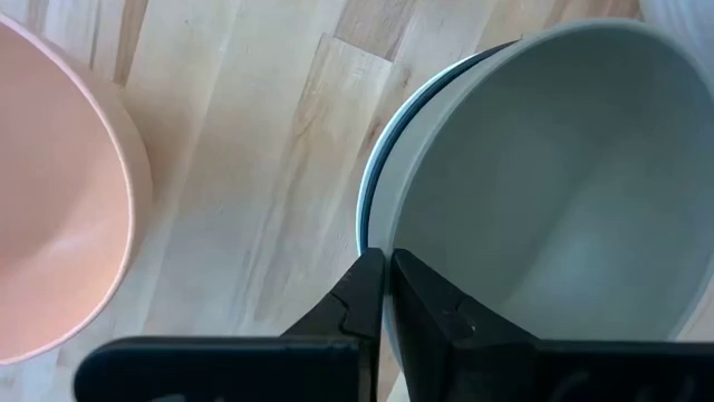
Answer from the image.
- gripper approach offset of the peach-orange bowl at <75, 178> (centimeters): 10
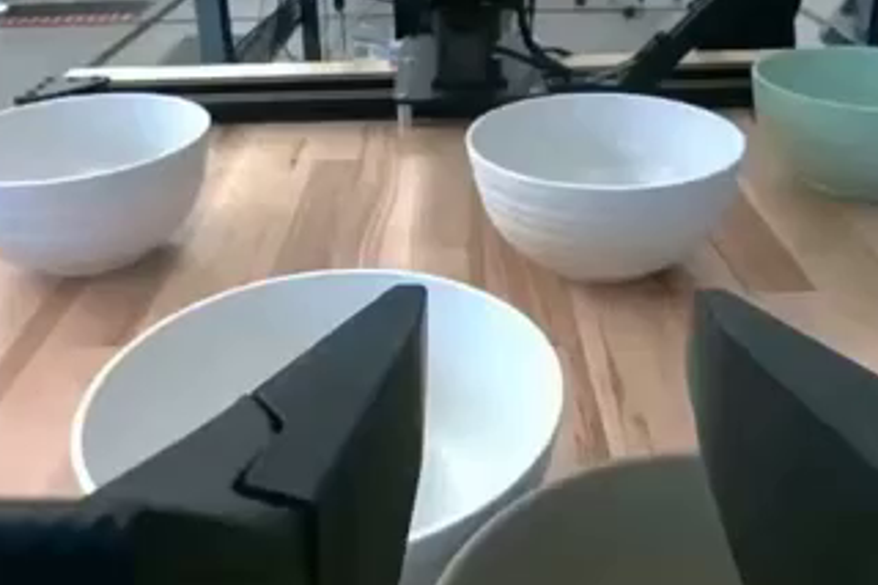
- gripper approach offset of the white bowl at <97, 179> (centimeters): 33
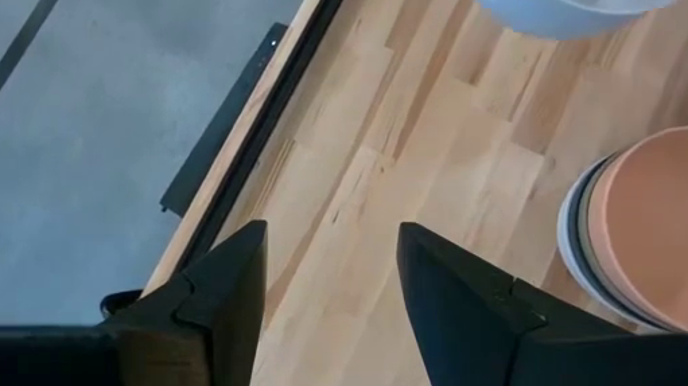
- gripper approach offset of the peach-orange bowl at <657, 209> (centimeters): 19
